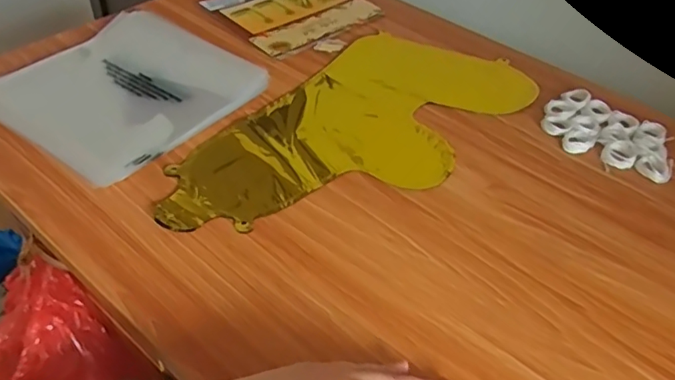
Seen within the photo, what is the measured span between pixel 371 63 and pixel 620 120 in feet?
0.91

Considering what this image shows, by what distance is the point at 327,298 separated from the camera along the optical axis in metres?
0.40

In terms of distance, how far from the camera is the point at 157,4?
0.66 m

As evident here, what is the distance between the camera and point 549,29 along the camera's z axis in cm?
126.0

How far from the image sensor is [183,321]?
0.37 metres

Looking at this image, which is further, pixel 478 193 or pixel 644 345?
pixel 478 193

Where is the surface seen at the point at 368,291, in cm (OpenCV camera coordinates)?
(2.4, 7.8, 40.3)

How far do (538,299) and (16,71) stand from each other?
54.3 cm

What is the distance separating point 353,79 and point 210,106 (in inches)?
6.48

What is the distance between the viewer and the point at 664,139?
55.0 centimetres

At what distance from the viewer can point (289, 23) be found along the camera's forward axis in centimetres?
66.2

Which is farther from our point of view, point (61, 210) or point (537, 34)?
point (537, 34)

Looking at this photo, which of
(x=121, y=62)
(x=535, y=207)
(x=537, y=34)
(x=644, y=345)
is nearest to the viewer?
(x=644, y=345)

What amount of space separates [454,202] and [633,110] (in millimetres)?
264

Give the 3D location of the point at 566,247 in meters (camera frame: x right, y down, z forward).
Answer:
(0.194, 0.048, 0.444)

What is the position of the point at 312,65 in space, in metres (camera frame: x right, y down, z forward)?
(-0.029, -0.144, 0.608)

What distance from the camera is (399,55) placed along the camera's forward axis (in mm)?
621

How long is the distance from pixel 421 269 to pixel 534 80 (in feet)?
1.03

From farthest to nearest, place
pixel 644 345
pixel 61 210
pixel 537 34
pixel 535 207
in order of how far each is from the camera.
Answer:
pixel 537 34 → pixel 535 207 → pixel 61 210 → pixel 644 345

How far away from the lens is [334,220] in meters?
0.45

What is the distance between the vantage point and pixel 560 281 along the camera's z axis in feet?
1.37

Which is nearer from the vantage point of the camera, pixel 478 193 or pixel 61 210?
pixel 61 210

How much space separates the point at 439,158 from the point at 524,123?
123mm
